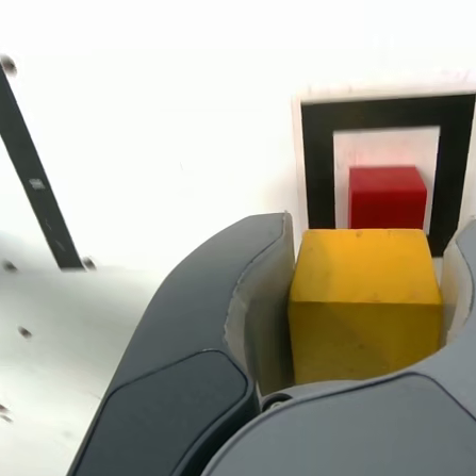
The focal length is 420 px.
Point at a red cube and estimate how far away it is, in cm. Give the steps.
Pixel: (387, 196)
Endpoints: (349, 197), (426, 197)
Span in the image = 426 - 349 = 77 px
Actual span: about 4.0 cm
Distance = focal length * actual span / span in the image = 420 * 4.0 / 77 = 21.8 cm
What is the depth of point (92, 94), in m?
0.243
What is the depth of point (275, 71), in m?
0.229
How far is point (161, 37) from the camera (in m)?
0.224
